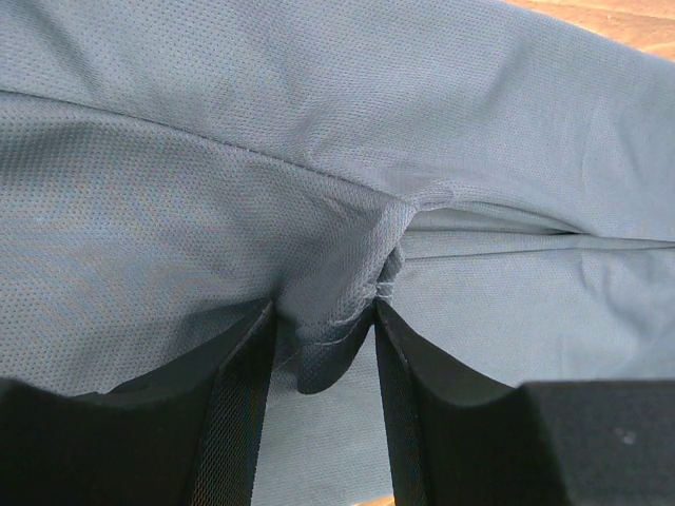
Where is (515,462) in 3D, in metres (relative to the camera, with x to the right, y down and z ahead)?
(0.014, 0.017, 0.033)

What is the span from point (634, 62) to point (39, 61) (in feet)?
0.79

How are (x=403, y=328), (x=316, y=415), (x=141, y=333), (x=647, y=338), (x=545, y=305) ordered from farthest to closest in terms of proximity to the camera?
(x=647, y=338) → (x=545, y=305) → (x=316, y=415) → (x=141, y=333) → (x=403, y=328)

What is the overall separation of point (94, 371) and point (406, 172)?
12.5cm

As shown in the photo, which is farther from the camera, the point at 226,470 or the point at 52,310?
the point at 52,310

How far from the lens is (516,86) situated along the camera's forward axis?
173 millimetres

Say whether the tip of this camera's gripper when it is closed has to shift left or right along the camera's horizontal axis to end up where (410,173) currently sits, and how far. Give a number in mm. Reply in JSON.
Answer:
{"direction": "right", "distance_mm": 32}

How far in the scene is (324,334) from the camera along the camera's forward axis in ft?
0.46

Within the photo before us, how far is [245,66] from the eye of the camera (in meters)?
0.13

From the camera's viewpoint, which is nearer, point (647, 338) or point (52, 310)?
point (52, 310)

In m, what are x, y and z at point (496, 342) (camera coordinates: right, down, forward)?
(0.076, 0.041, 0.200)

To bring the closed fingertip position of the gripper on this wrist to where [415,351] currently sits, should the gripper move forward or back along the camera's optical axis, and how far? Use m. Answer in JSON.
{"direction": "back", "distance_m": 0.054}

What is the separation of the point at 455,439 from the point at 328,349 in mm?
99

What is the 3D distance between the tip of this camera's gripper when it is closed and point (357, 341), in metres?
0.02

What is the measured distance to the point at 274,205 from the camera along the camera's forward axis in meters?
0.14

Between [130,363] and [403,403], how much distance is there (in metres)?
0.10

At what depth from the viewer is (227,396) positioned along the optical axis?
8.2 cm

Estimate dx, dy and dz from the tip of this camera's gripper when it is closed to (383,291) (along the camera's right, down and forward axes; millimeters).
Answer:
(22, -6, 4)

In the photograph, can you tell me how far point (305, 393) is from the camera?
15.3cm

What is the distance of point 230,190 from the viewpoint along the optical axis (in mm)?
135

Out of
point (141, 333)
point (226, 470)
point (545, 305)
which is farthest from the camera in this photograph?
point (545, 305)

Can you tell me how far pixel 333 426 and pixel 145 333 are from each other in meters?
0.09

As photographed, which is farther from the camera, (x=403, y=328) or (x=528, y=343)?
(x=528, y=343)

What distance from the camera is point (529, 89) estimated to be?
0.18 meters

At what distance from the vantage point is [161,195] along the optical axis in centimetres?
12.9

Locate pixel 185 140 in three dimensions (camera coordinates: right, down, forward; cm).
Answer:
(-4.8, -3.6, 12.7)

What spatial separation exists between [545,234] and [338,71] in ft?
0.42
